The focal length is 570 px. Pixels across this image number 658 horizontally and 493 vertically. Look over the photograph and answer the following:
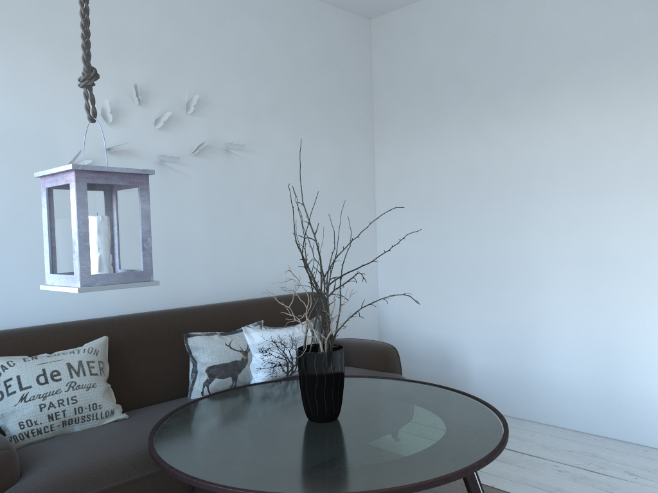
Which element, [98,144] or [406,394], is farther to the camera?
[98,144]

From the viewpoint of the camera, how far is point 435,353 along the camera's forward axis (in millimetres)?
4019

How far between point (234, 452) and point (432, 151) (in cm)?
272

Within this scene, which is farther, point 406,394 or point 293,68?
point 293,68

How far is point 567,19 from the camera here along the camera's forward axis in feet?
10.7

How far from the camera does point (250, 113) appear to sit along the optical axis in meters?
3.50

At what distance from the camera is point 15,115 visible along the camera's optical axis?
2.56m

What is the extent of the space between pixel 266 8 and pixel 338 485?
9.87 ft

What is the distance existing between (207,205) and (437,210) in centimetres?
160

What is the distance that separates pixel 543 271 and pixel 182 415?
7.49 feet

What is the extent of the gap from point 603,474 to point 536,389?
0.79m

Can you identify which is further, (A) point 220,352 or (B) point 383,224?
(B) point 383,224

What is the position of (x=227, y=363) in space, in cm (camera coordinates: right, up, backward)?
(-49, -52, -277)

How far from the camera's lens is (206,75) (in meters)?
3.27

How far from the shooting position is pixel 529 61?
11.3 feet

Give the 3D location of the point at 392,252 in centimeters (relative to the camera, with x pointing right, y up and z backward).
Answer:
(47, 3, -425)

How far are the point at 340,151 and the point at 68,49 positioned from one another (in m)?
1.90

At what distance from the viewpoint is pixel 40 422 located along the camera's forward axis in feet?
7.10

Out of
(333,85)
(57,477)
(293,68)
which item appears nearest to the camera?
(57,477)

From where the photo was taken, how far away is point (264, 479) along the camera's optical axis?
5.33 feet

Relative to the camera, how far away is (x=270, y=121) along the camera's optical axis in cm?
361

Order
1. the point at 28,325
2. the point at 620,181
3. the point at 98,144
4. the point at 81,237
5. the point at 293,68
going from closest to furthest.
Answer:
the point at 81,237 < the point at 28,325 < the point at 98,144 < the point at 620,181 < the point at 293,68

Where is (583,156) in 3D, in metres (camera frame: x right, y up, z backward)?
(1.45, 0.57, -3.24)
